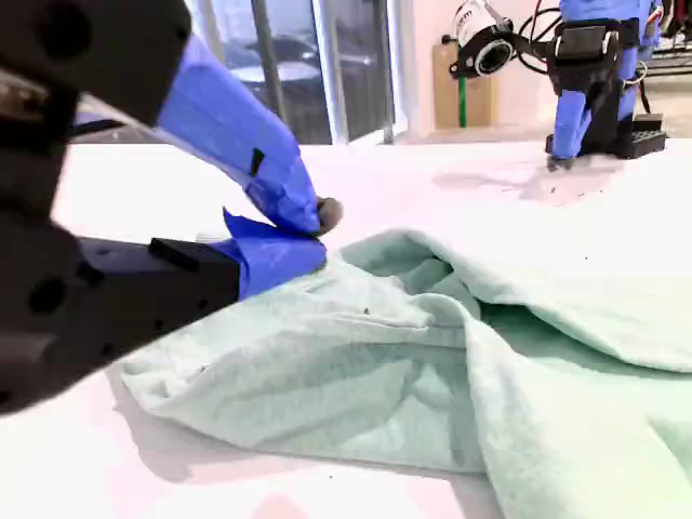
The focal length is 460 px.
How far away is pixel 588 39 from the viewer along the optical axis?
41.7 centimetres
